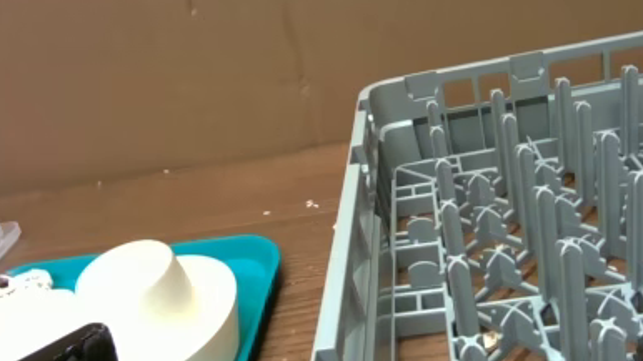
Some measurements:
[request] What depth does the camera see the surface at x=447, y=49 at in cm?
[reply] 57.4 cm.
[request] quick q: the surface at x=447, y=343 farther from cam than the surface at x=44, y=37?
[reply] No.
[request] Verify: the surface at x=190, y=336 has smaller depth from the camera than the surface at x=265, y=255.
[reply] Yes.
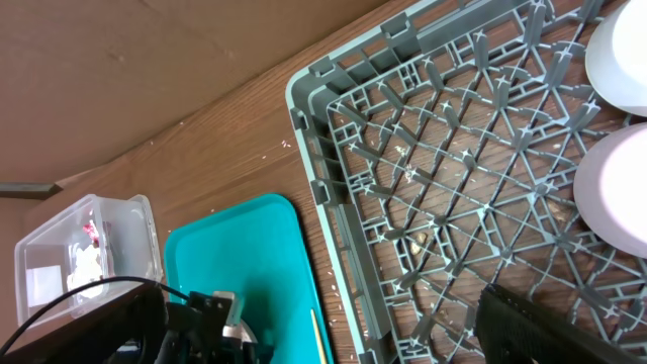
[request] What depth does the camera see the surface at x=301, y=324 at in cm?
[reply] 47.9 cm.
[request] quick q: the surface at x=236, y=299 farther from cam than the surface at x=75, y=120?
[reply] No.
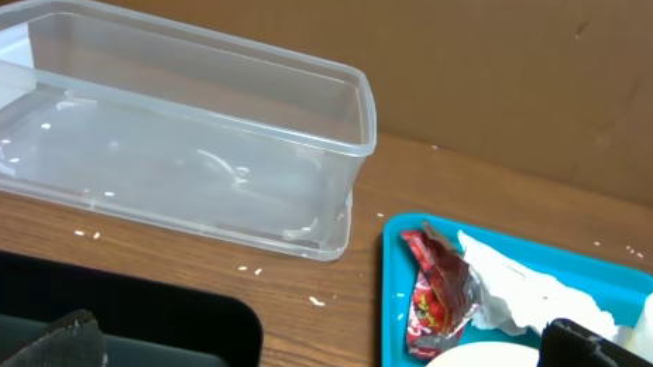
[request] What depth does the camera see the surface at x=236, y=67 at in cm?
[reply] 45.7 cm.
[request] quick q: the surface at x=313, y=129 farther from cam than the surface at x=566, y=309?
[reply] Yes.
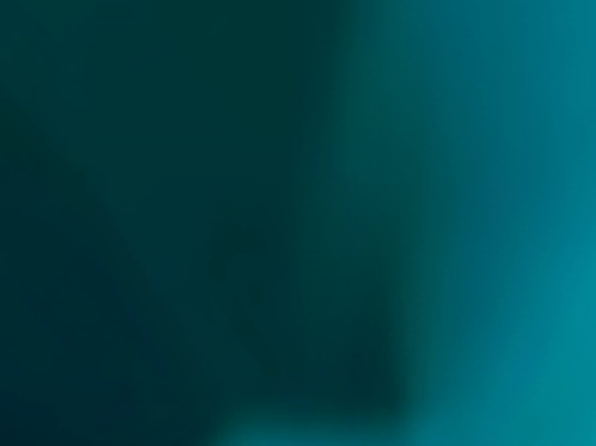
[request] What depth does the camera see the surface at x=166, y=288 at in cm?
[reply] 8.6 cm.
